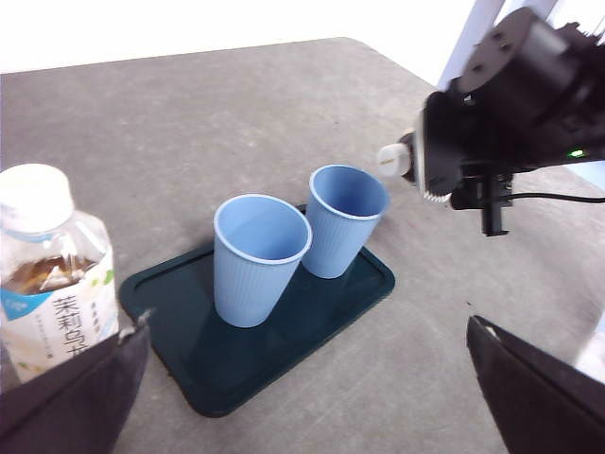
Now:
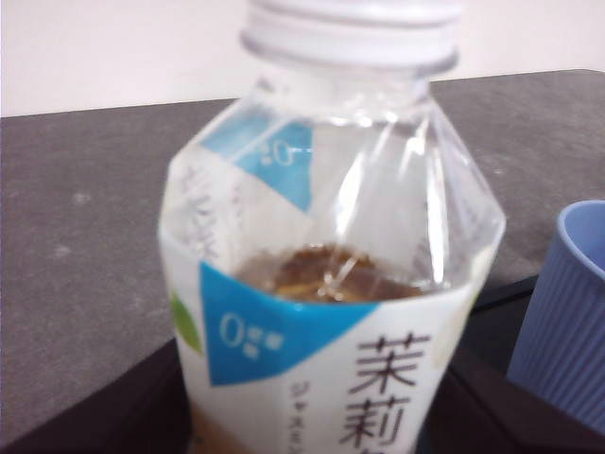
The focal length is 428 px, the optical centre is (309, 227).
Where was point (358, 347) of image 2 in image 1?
[52, 302]
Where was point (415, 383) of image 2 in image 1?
[78, 308]
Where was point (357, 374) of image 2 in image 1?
[56, 309]
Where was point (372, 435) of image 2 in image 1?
[71, 325]
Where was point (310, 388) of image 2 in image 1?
[41, 315]
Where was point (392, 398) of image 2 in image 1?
[72, 313]
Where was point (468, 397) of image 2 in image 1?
on the gripper
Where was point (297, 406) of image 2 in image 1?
[38, 321]
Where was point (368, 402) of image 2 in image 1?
[64, 316]
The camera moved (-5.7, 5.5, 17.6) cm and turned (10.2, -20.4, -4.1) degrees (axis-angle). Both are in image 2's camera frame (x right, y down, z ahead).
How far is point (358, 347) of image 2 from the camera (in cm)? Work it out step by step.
In image 1: (52, 302)
Lens distortion: small
Corrected for the turn = (52, 302) rotated by (-10.2, 20.4, 4.1) degrees = (216, 357)
Disparity in x = 216 - 358 = -142 px
Pixels from centre = 216 - 309 = -93 px
Depth = (focal length · move right - pixels from centre · move ahead) / disparity = (428 · (-5.7) - (-93) · 17.6) / (-142) = (-2439.6 - (-1636.8)) / (-142) = -802.8 / (-142) = 5.7 cm
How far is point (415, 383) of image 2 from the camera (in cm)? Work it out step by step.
In image 1: (78, 308)
Lens distortion: small
Corrected for the turn = (78, 308) rotated by (-10.2, 20.4, 4.1) degrees = (236, 366)
Disparity in x = 236 - 415 = -179 px
Pixels from centre = 236 - 309 = -73 px
Depth = (focal length · move right - pixels from centre · move ahead) / disparity = (428 · (-5.7) - (-73) · 17.6) / (-179) = (-2439.6 - (-1284.8)) / (-179) = -1154.8 / (-179) = 6.5 cm
